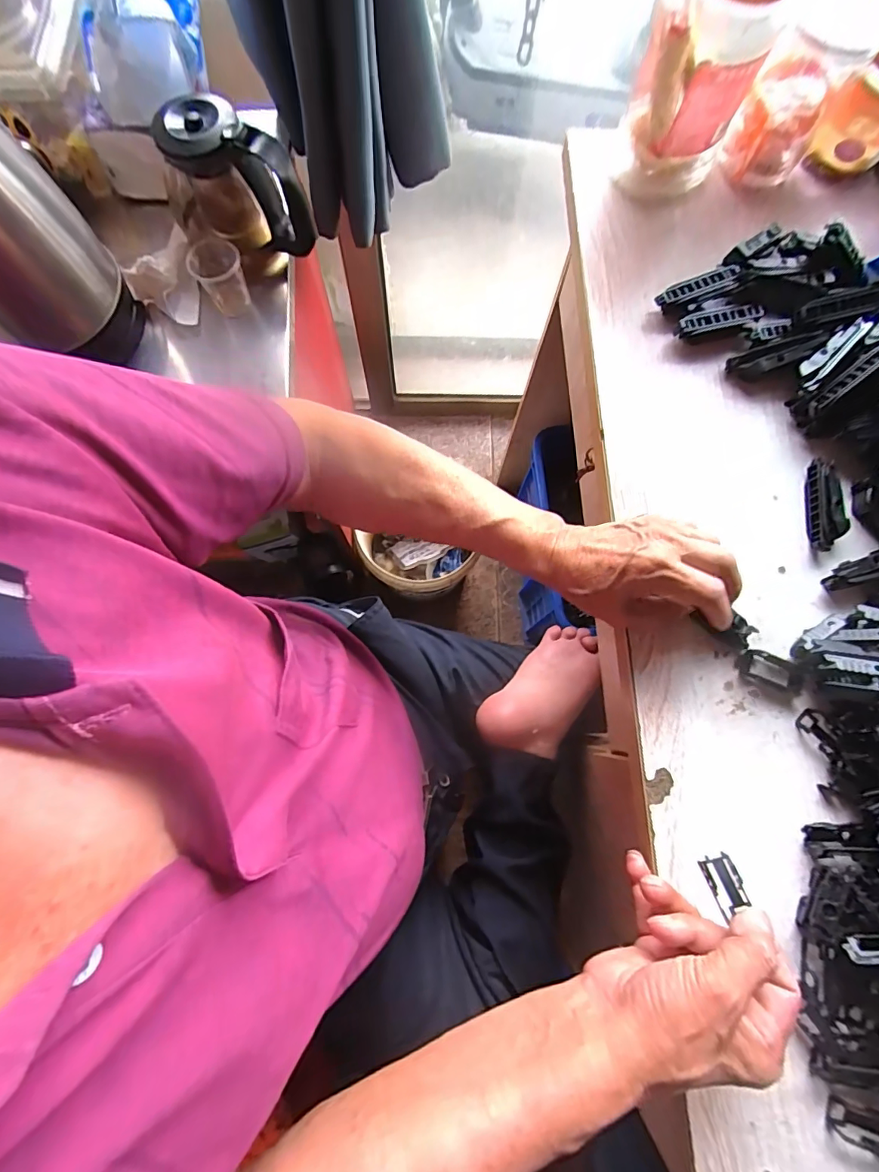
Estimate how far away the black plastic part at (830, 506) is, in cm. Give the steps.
Edge pixels: (813, 460), (829, 551)
Physical size: about 7.9 cm
Apparent size = sqrt((829 - 813)^2 + (551 - 460)^2) = 92 px
Focal length: about 480 px
Depth = focal length * physical size / apparent size = 480 * 7.9 / 92 = 41.2 cm
